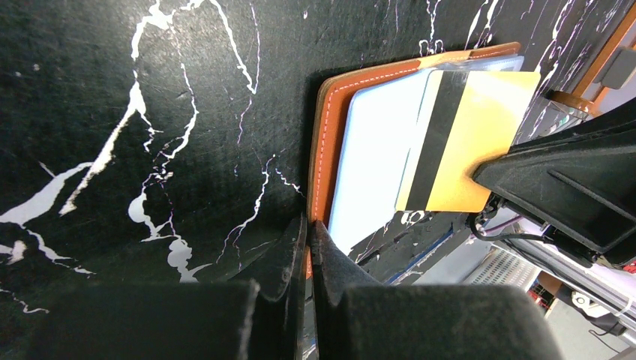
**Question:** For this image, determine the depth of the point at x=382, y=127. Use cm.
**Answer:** Close to 13.5 centimetres.

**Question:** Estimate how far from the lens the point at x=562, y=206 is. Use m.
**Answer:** Somewhere near 0.176 metres.

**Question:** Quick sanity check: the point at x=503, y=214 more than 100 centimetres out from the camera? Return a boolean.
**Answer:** false

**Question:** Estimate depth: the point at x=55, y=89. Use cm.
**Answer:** The depth is 6.4 centimetres.

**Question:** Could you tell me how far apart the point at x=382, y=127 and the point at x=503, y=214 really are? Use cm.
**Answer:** Estimated: 48.4 centimetres.

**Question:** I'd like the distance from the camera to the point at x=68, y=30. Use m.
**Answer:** 0.061 metres.

